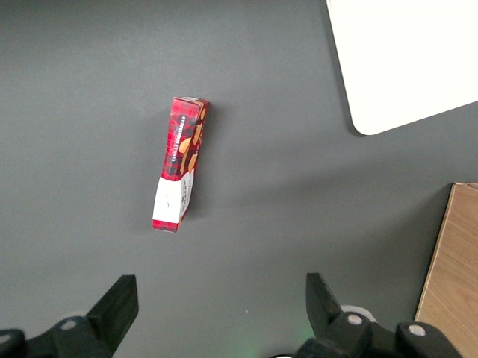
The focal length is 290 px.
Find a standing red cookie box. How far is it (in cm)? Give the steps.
Position in the image: (180, 161)
Endpoints: (166, 230), (191, 98)
Apparent span = √((191 - 166)² + (230 - 98)²) = 134 px
Actual span ≈ 19.8 cm
Depth = focal length · actual span / apparent span = 290 · 19.8 / 134 = 42.9 cm
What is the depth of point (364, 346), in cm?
9.7
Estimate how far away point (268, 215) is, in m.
0.546
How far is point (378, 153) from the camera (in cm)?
51.1
